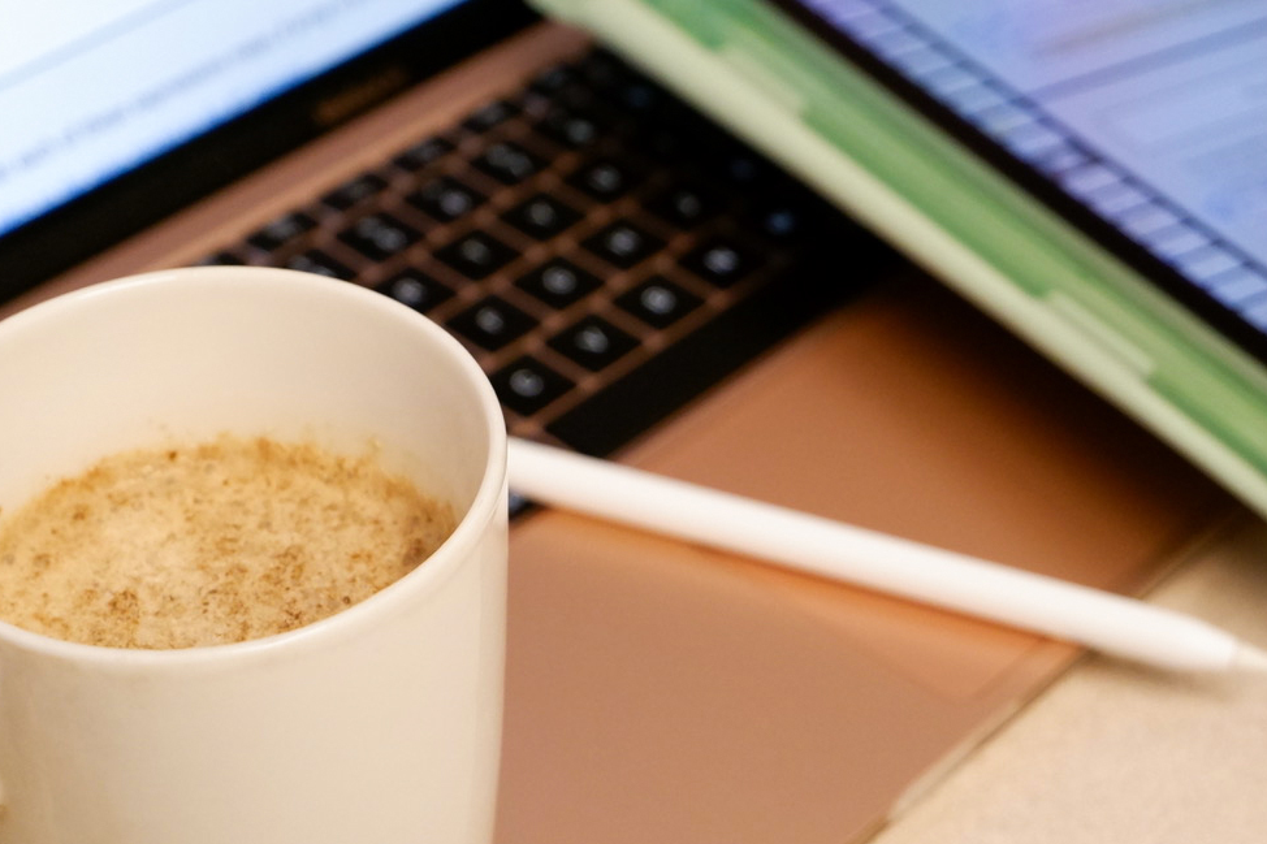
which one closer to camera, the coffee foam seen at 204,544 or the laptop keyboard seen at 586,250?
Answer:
The coffee foam.
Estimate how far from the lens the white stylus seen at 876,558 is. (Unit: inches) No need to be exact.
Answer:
Approximately 17 in.
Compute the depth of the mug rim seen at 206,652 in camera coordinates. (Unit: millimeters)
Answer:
Around 301 mm.
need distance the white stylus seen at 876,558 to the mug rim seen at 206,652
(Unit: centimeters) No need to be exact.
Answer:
Straight line: 16 cm.
